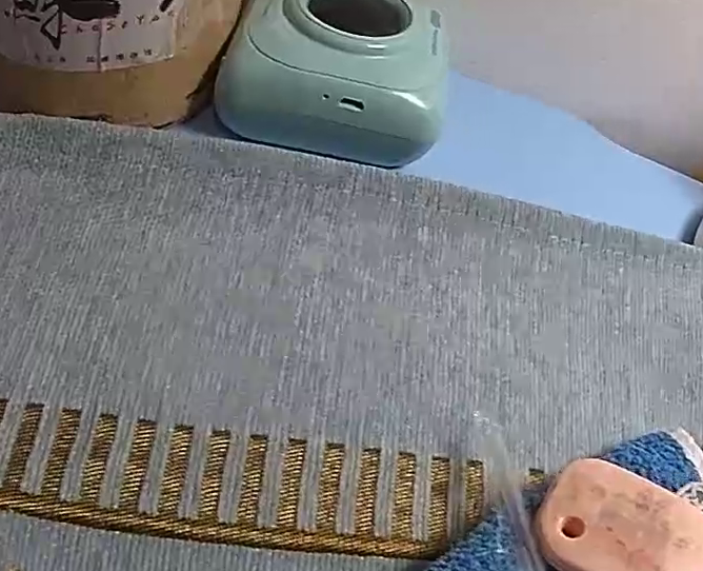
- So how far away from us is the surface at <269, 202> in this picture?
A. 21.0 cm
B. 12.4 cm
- A. 21.0 cm
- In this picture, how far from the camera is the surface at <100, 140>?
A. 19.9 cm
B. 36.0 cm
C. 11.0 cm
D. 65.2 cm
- A. 19.9 cm
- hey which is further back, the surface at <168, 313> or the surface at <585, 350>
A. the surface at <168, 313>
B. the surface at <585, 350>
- B. the surface at <585, 350>
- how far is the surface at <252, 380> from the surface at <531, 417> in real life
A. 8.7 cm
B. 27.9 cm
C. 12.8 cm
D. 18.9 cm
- A. 8.7 cm
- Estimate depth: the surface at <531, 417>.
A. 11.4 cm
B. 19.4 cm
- B. 19.4 cm
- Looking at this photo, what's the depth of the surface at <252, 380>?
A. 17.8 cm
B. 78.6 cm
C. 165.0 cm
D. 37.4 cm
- A. 17.8 cm
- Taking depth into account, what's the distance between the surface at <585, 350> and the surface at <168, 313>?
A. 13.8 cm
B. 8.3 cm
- A. 13.8 cm
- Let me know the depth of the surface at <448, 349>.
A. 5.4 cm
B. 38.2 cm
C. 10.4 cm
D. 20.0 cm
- D. 20.0 cm
